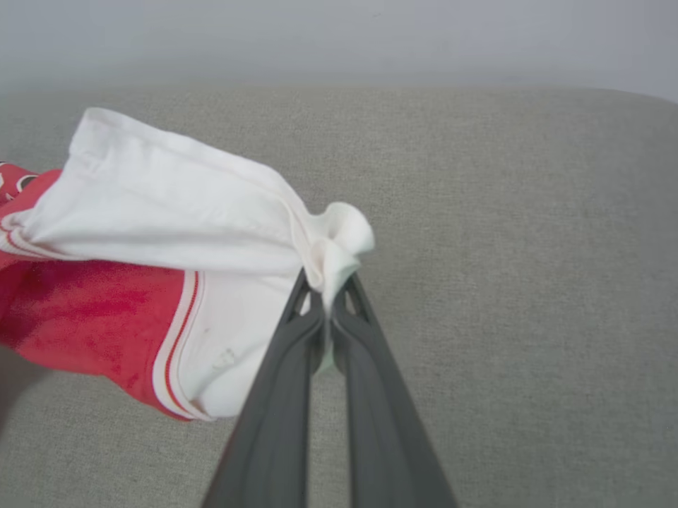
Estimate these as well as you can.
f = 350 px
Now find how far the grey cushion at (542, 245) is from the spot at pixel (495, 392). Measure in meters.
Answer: ~0.112 m
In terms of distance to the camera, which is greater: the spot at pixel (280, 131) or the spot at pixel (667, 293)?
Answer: the spot at pixel (280, 131)
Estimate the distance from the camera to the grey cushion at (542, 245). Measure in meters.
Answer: ~0.254 m
